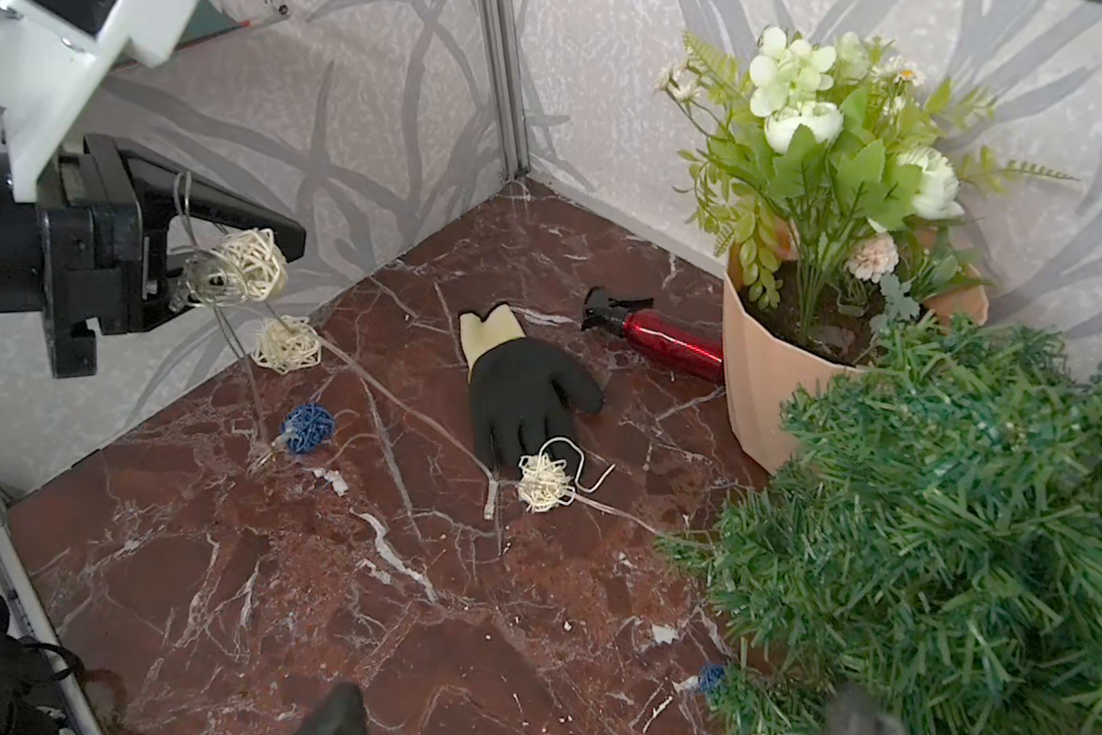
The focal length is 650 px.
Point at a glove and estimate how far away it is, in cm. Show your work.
Pixel: (531, 384)
Edge pixels: (470, 391), (591, 376)
Span in the image = √((591 − 470)² + (391 − 376)²) = 122 px
Actual span ≈ 12.3 cm
Distance from the camera = focal length × actual span / span in the image = 650 × 12.3 / 122 = 65.5 cm
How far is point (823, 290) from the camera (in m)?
0.553
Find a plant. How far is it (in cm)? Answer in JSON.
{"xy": [1003, 550], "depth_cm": 25.0}
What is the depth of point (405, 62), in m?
0.817
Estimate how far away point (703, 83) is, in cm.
50.4
